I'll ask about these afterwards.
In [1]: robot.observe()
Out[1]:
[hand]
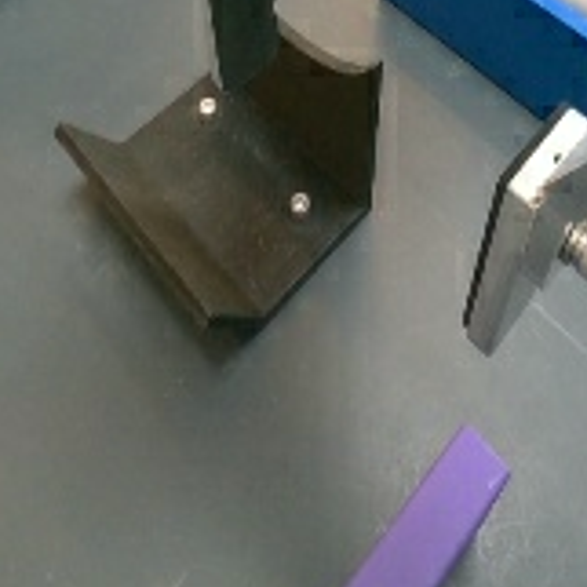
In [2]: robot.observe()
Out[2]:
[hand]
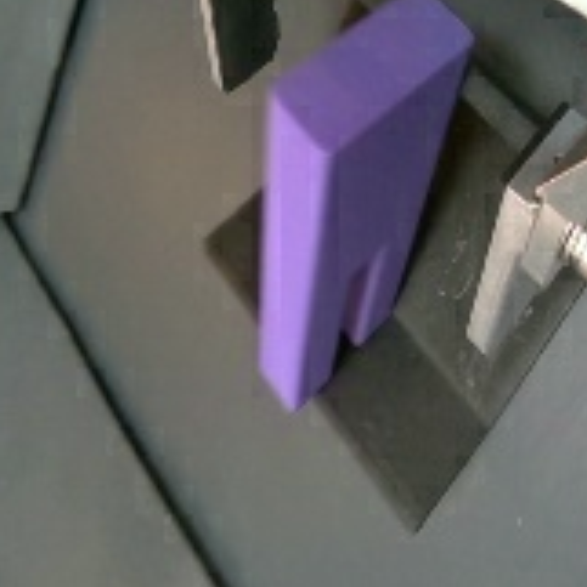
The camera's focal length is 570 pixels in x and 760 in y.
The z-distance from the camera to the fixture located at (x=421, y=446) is 202 millimeters.
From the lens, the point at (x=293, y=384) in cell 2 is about 190 millimeters away.
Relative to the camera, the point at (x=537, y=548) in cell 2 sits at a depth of 205 millimeters.
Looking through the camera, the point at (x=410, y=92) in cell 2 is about 129 millimeters away.
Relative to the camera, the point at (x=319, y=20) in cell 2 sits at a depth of 239 millimeters.
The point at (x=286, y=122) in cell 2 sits 124 millimeters from the camera.
